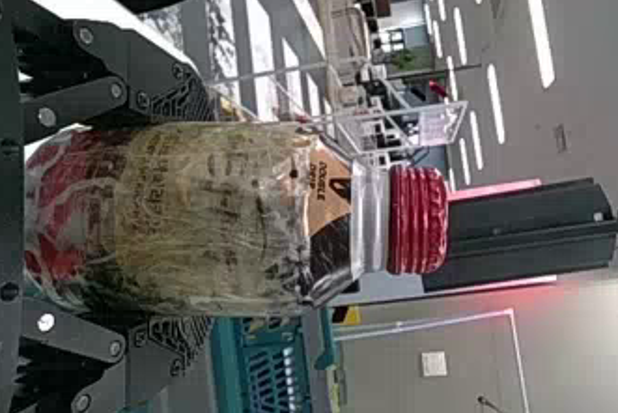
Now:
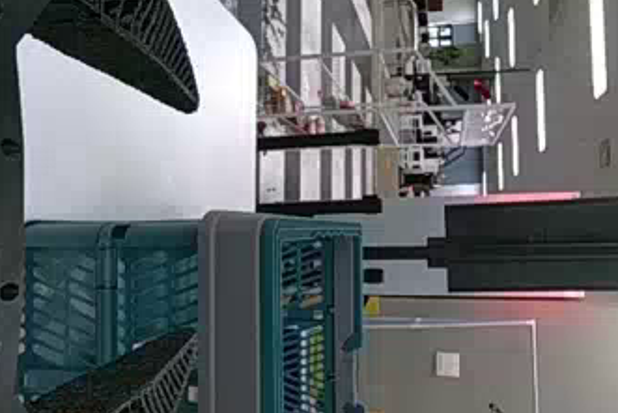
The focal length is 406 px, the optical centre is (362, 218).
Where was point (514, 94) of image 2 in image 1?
[468, 90]
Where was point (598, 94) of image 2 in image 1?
[546, 83]
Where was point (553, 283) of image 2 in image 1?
[524, 271]
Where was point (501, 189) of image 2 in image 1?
[468, 184]
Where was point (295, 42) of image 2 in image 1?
[247, 60]
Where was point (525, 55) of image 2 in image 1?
[475, 52]
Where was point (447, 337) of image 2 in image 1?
[431, 337]
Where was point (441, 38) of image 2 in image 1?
[393, 42]
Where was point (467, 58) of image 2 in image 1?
[421, 60]
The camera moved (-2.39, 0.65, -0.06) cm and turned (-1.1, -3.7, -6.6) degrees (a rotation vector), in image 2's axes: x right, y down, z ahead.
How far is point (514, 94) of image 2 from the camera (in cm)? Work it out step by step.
In image 1: (468, 90)
Lens distortion: small
Without the rotation = (468, 90) rotated by (1.1, 3.7, 6.6) degrees = (512, 94)
Parallax in x = 512 - 514 = -2 px, too small to triangulate
Depth by eye ≈ 588.3 cm
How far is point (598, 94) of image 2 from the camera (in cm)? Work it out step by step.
In image 1: (546, 83)
Lens distortion: small
Without the rotation = (546, 83) rotated by (1.1, 3.7, 6.6) degrees = (595, 94)
Parallax in x = 595 - 598 = -3 px, too small to triangulate
Depth by eye ≈ 391.6 cm
